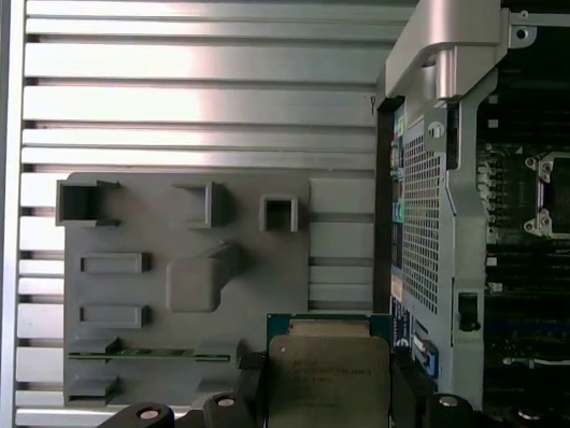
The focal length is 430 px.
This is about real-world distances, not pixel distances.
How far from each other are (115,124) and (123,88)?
33 millimetres

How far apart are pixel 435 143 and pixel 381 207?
0.142m

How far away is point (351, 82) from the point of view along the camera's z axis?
0.384 meters

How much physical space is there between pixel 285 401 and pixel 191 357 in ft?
0.763

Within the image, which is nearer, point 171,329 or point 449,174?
point 449,174

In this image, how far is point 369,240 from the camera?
386 millimetres

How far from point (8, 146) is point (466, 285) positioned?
0.404 meters

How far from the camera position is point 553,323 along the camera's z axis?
358 millimetres

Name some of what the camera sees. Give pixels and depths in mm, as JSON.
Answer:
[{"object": "cpu", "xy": [328, 387], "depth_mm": 151}]

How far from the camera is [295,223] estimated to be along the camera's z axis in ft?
1.123

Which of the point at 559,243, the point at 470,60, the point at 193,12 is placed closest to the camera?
the point at 470,60

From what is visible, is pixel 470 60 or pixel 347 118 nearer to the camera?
pixel 470 60

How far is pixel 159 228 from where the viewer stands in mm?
386

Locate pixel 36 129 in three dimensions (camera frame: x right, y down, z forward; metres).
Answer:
(-0.229, -0.078, 0.397)

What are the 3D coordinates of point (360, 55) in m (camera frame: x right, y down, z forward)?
(0.070, -0.145, 0.383)

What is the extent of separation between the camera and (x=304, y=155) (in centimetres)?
38.7

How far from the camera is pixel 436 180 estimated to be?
0.247 m

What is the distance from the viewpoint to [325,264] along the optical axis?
0.390m
